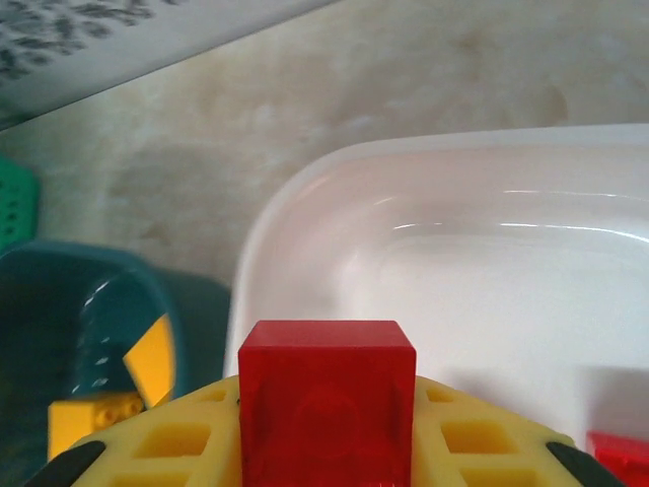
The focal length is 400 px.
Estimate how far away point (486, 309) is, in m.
0.161
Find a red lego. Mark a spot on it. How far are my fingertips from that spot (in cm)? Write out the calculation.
Where the fingertips would meet: pixel (327, 398), depth ~ 9.3 cm
Red lego: pixel (328, 386), depth ~ 6.7 cm
Ahead = object depth - fingertip depth = 6.7 - 9.3 = -2.6 cm
Right of the fingertips ~ 0.0 cm
Down from the fingertips ~ -1.2 cm
Straight-line distance = sqrt(ahead**2 + right**2 + down**2) = sqrt((-2.6)**2 + 0.0**2 + (-1.2)**2) = 2.9 cm
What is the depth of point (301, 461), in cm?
7.0
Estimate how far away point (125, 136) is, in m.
0.276
